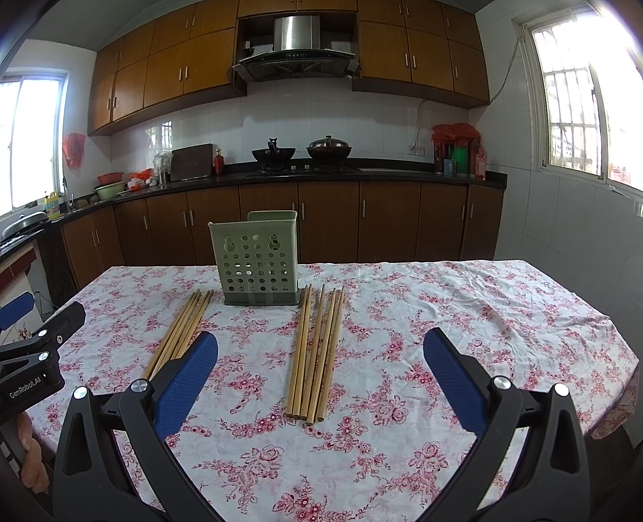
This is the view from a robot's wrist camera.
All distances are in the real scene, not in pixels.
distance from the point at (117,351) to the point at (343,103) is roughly 83.1 inches
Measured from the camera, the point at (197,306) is 15.3 inches away.
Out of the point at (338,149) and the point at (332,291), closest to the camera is the point at (332,291).
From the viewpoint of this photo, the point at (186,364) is 3.2 inches away.
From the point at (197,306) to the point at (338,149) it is 57.9 inches.
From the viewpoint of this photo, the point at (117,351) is 10.0 inches away.
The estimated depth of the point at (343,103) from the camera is 68.5 inches.
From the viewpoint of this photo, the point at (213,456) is 6.1 inches away.
